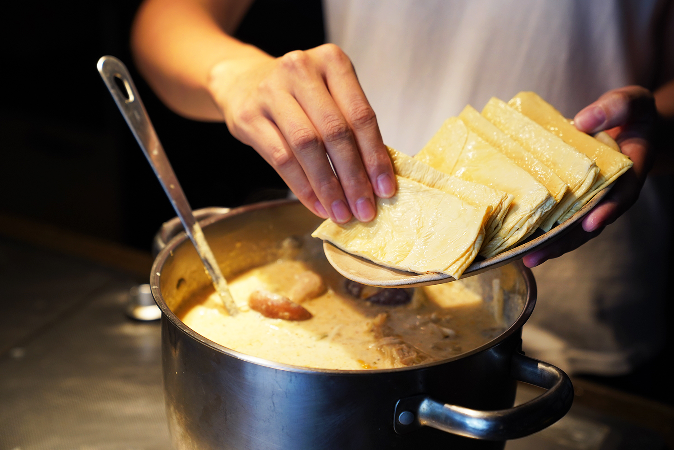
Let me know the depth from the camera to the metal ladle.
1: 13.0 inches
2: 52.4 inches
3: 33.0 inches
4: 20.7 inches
4
